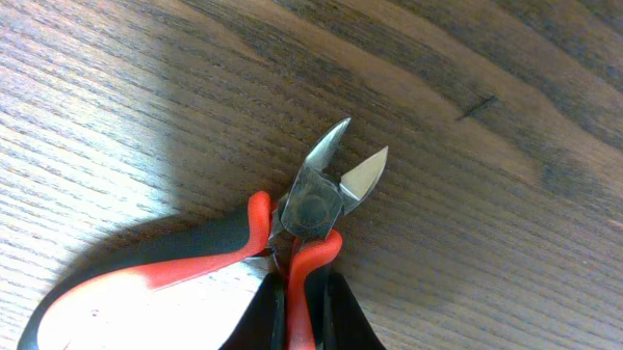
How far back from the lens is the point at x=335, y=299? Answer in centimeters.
7.6
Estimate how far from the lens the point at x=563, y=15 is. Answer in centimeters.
7.3
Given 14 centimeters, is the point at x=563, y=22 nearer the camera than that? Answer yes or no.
yes
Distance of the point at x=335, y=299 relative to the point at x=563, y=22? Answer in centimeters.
8.0
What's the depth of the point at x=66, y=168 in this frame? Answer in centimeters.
8.3
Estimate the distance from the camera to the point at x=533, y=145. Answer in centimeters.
8.4
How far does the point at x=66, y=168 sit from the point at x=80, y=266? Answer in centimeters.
2.9
